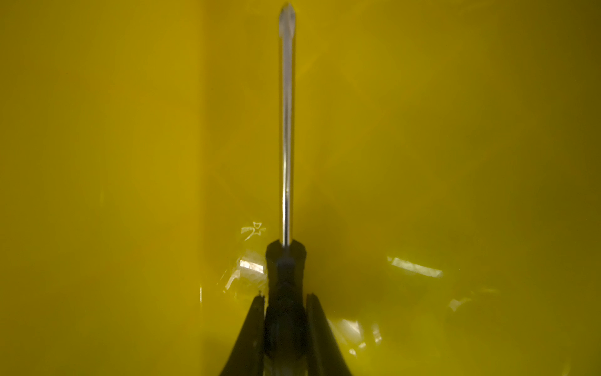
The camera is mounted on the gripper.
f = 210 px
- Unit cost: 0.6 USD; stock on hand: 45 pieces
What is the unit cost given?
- The unit cost is 0.6 USD.
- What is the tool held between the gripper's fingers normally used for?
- It is normally used for turning screws to tighten or loosen them.
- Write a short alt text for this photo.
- Gripper holding a screwdriver over a shiny yellow surface
- How far is the screwdriver at column 285, row 130 from the tool's pointing line, up or down, in the wrist camera image?
- The screwdriver at column 285, row 130 is 71 millimeters up.
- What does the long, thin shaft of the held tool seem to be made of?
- It seems to be made of shiny metal.
- What's the forward offset of the screwdriver at column 285, row 130 from the fingertips along the tool axis?
- Roughly 10 millimeters.
